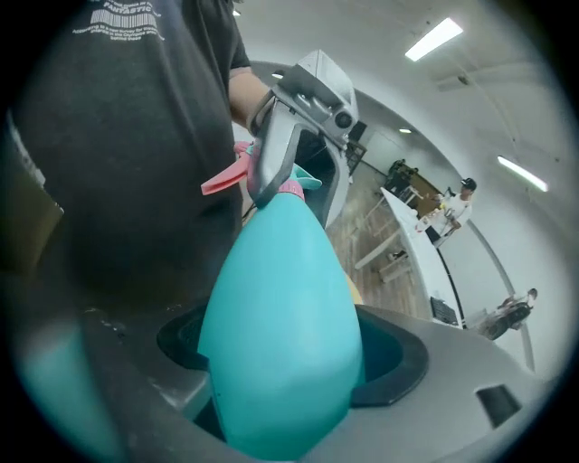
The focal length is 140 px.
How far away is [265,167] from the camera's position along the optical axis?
82mm

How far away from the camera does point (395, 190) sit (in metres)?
3.488

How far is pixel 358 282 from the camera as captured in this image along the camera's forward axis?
1.559 meters

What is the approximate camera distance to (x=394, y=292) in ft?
5.273

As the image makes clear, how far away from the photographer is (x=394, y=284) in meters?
1.714
